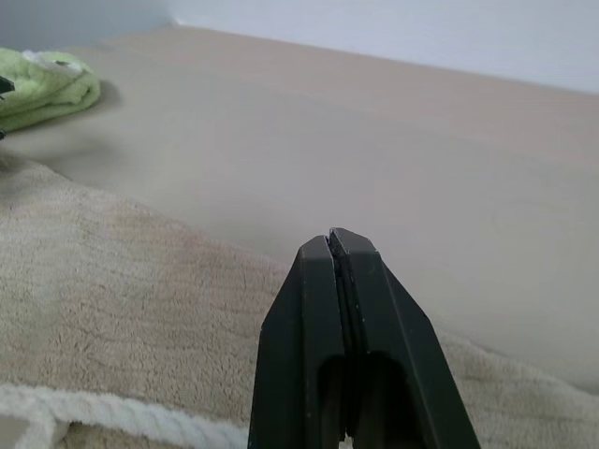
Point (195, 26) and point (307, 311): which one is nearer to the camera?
point (307, 311)

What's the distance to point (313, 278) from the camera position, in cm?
7.0 cm

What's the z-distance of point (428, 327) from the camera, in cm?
6.4 cm

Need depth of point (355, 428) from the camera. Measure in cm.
6.4 cm

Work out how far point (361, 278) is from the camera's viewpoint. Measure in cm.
6.9 cm

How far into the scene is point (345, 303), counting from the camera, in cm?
6.8 cm

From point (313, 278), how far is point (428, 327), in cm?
2.2 cm

